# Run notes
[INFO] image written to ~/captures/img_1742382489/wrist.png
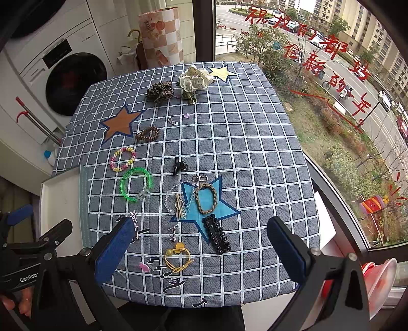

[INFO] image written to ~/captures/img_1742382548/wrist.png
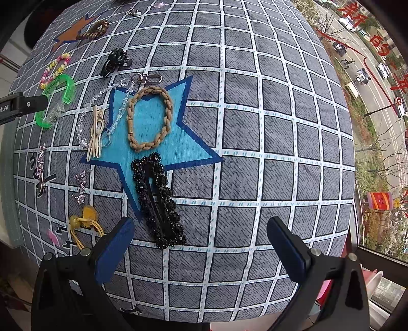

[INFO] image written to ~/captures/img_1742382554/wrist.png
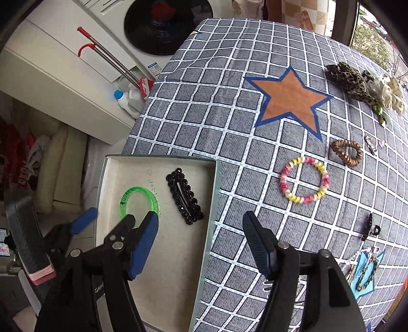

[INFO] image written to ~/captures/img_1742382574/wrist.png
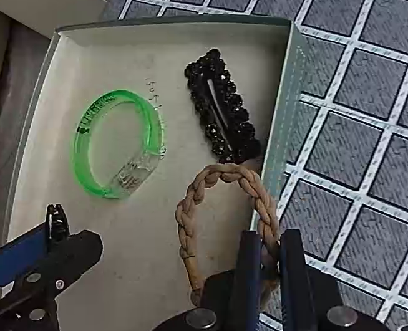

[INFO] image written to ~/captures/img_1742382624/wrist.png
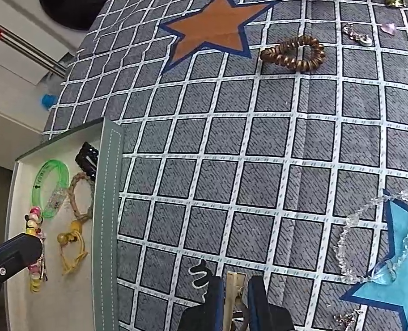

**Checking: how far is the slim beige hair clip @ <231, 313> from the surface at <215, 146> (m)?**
about 0.165 meters

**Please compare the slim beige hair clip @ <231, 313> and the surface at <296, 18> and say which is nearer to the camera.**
the slim beige hair clip @ <231, 313>

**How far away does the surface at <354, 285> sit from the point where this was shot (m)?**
about 0.165 meters

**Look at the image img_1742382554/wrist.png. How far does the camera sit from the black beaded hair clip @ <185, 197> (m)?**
about 0.214 meters

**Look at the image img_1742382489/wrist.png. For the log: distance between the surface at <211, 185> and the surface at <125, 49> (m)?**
about 1.126 meters

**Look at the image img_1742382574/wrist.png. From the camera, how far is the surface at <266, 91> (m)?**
about 0.231 meters

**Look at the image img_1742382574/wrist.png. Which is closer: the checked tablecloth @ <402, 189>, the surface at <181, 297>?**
the checked tablecloth @ <402, 189>

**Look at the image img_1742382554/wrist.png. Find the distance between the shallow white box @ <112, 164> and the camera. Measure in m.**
about 0.271 meters

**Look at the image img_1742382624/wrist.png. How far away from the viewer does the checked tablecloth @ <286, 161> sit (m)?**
about 0.218 meters

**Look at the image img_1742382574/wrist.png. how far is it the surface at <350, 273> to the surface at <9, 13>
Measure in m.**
about 1.154 meters

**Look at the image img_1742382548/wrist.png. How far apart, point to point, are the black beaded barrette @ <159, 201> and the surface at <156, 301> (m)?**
about 0.119 meters

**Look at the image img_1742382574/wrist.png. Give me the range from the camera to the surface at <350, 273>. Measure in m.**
about 0.193 meters

